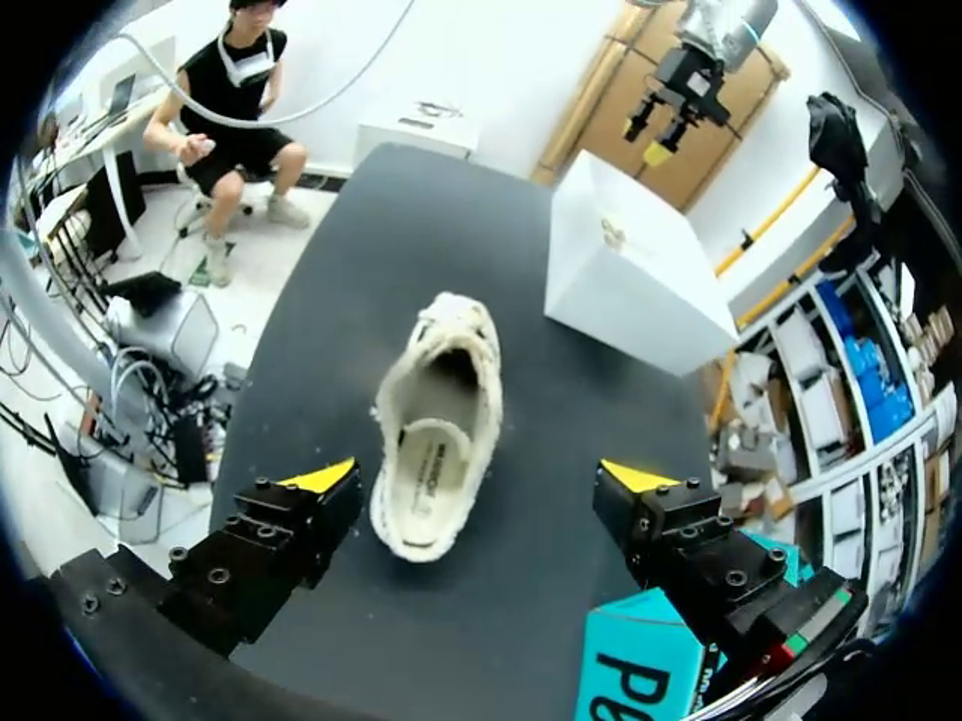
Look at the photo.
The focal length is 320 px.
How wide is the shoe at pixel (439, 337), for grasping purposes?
Around 3.6 inches.
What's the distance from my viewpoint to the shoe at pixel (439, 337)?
Around 10.4 inches.
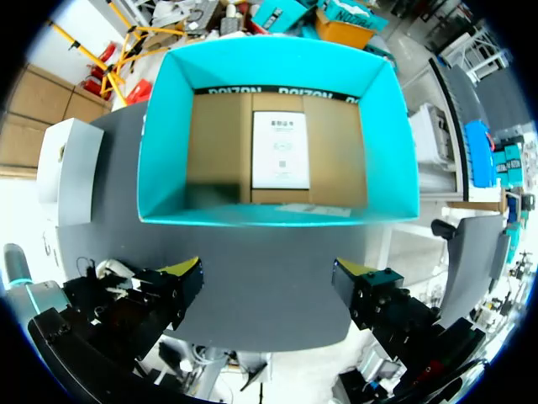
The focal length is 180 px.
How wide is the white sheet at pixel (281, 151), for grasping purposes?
Around 4.4 inches.
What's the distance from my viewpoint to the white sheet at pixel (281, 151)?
Around 13.6 inches.
